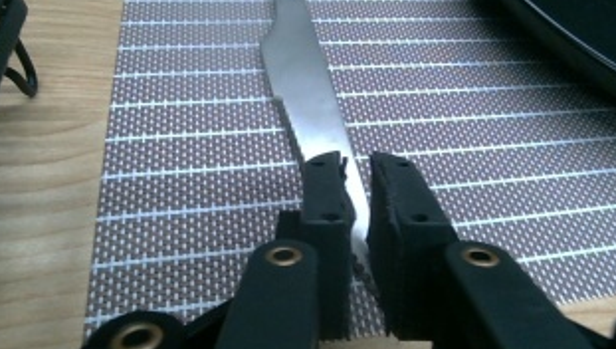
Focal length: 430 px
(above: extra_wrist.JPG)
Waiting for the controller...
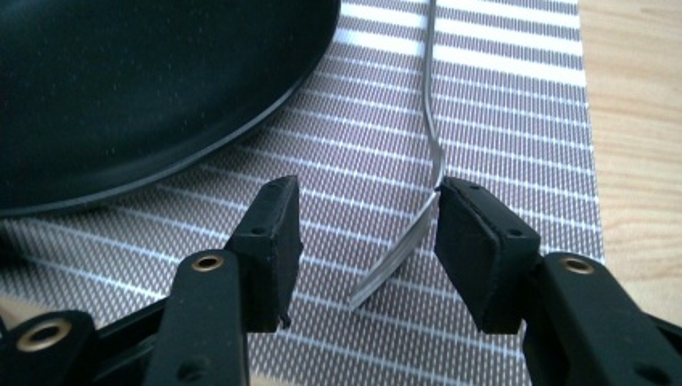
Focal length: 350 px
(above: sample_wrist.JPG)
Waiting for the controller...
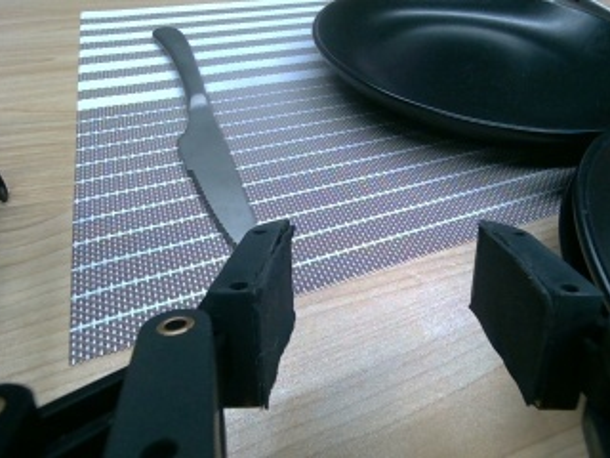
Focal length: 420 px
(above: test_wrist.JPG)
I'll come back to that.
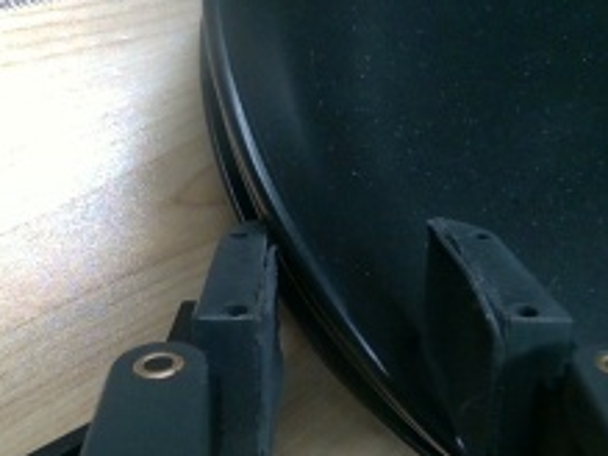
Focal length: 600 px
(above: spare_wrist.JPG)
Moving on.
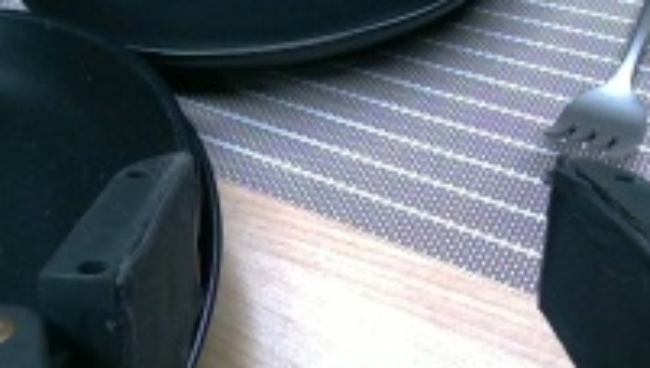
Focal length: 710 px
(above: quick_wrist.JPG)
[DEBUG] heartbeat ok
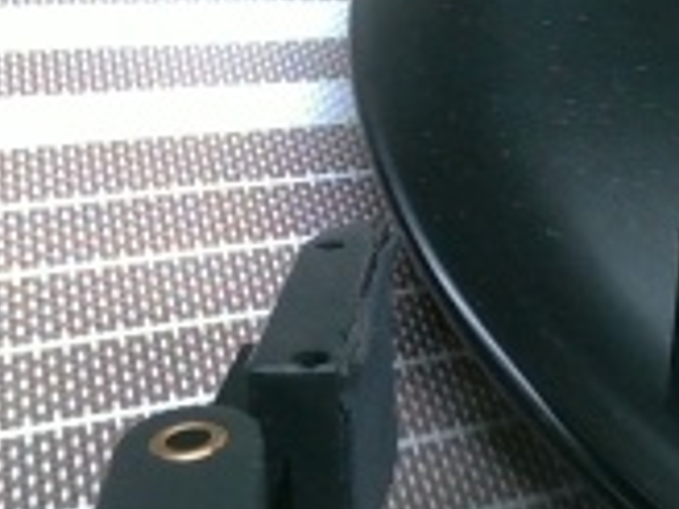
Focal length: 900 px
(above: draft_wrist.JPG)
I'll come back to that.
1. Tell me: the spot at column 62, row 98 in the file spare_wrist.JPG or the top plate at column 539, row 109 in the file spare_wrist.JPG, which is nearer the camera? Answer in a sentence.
Of the spot at column 62, row 98 in the file spare_wrist.JPG and the top plate at column 539, row 109 in the file spare_wrist.JPG, the lower depth value goes to the spot at column 62, row 98 in the file spare_wrist.JPG.
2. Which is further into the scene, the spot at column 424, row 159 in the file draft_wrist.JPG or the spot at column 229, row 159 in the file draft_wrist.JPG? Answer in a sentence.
Ranking the spot at column 424, row 159 in the file draft_wrist.JPG and the spot at column 229, row 159 in the file draft_wrist.JPG by depth, the farther comes out as the spot at column 229, row 159 in the file draft_wrist.JPG.
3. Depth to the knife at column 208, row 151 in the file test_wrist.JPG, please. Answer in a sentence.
Looking through the camera, the knife at column 208, row 151 in the file test_wrist.JPG is about 199 millimetres away.
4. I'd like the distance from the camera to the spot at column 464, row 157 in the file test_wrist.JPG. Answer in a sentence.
By my estimate, the spot at column 464, row 157 in the file test_wrist.JPG is 200 millimetres from the camera.
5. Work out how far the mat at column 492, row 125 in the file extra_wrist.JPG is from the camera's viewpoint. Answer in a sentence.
Along the camera's viewing axis, the mat at column 492, row 125 in the file extra_wrist.JPG is 145 millimetres out.
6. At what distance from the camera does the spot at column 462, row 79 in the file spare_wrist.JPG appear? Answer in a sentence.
The distance between the camera and the spot at column 462, row 79 in the file spare_wrist.JPG comes out to 177 millimetres.
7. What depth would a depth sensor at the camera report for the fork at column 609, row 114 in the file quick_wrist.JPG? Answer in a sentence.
The estimated depth of the fork at column 609, row 114 in the file quick_wrist.JPG from the camera is 213 millimetres.
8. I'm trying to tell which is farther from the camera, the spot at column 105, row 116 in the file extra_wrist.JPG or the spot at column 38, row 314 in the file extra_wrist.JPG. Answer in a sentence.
For the spot at column 105, row 116 in the file extra_wrist.JPG versus the spot at column 38, row 314 in the file extra_wrist.JPG, the deeper object is the spot at column 105, row 116 in the file extra_wrist.JPG.
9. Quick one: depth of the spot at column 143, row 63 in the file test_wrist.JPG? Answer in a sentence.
The distance between the camera and the spot at column 143, row 63 in the file test_wrist.JPG comes out to 265 millimetres.
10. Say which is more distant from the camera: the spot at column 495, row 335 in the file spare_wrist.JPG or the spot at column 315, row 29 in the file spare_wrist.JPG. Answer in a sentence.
Of the spot at column 495, row 335 in the file spare_wrist.JPG and the spot at column 315, row 29 in the file spare_wrist.JPG, the camera is farther from the spot at column 315, row 29 in the file spare_wrist.JPG.
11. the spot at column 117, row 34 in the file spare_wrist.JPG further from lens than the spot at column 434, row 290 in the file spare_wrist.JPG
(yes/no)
yes
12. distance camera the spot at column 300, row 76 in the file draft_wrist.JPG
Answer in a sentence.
The spot at column 300, row 76 in the file draft_wrist.JPG is at a depth of 172 millimetres.
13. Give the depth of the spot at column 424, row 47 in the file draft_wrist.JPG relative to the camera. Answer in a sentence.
The spot at column 424, row 47 in the file draft_wrist.JPG sits 157 millimetres from the camera.
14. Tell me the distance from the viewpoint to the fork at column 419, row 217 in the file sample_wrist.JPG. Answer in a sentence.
Measured from the camera, the fork at column 419, row 217 in the file sample_wrist.JPG is 125 millimetres away.
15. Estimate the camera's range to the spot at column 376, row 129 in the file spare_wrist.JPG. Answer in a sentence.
From where the picture was taken, the spot at column 376, row 129 in the file spare_wrist.JPG is about 152 millimetres away.
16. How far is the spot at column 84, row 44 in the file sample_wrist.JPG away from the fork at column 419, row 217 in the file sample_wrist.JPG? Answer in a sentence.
Going straight from the spot at column 84, row 44 in the file sample_wrist.JPG to the fork at column 419, row 217 in the file sample_wrist.JPG covers 174 millimetres.
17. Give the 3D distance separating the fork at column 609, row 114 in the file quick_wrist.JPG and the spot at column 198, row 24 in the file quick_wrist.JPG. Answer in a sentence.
The fork at column 609, row 114 in the file quick_wrist.JPG and the spot at column 198, row 24 in the file quick_wrist.JPG are 145 millimetres apart.
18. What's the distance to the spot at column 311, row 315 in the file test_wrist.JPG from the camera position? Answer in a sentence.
The distance from the camera to the spot at column 311, row 315 in the file test_wrist.JPG is 137 millimetres.
